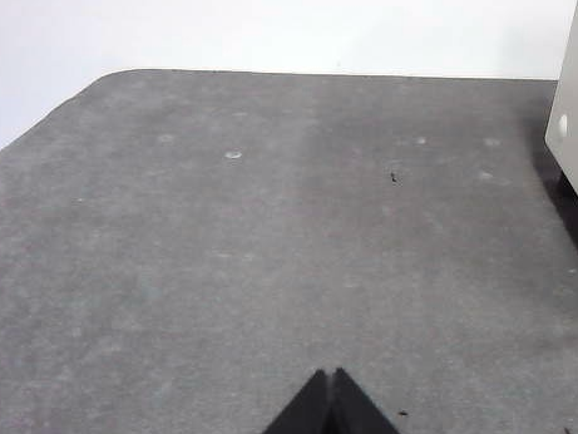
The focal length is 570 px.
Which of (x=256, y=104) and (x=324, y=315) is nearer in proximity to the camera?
(x=324, y=315)

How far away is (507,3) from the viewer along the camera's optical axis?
0.640 metres

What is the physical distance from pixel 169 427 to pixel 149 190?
23.7cm

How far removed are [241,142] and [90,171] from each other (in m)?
0.132

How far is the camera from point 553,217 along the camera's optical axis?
405 mm

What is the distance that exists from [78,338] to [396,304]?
17.6 centimetres

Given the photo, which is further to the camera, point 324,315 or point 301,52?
point 301,52

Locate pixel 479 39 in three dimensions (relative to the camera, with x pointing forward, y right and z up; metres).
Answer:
(0.662, 0.222, 0.206)

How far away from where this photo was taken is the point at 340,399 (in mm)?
107

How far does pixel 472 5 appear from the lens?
2.116 ft

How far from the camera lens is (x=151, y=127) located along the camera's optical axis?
572 mm

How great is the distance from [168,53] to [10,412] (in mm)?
527

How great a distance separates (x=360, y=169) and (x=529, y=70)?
0.328m

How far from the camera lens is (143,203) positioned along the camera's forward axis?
17.27 inches

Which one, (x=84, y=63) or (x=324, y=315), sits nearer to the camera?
(x=324, y=315)

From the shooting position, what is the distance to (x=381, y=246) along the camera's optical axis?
0.379 meters

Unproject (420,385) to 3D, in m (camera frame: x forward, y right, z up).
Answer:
(0.271, 0.064, -0.083)

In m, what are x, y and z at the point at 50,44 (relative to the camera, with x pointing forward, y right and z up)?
(0.722, -0.284, 0.206)

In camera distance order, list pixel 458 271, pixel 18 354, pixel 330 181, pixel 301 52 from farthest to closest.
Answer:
pixel 301 52 > pixel 330 181 > pixel 458 271 > pixel 18 354

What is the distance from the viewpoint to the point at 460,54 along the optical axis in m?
0.673

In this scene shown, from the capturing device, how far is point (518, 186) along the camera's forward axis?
44.9 cm

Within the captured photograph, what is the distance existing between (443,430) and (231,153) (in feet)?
1.081

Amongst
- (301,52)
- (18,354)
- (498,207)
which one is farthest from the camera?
(301,52)
